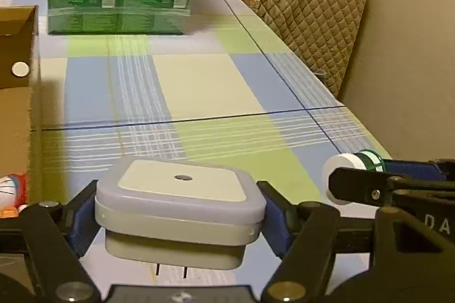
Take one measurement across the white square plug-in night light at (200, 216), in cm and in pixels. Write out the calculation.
Actual size ≈ 5.6 cm
Opposite edges: (94, 205), (262, 223)
Size in pixels = √((262 - 94)² + (223 - 205)²) = 169 px
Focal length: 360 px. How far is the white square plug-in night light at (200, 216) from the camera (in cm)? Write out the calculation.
Depth = focal length × actual size / size in pixels = 360 × 5.6 / 169 = 11.9 cm
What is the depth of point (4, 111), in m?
0.454
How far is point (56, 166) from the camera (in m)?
0.400
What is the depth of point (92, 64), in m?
0.582
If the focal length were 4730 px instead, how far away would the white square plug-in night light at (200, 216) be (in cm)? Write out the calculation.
Depth = focal length × actual size / size in pixels = 4730 × 5.6 / 169 = 156.7 cm
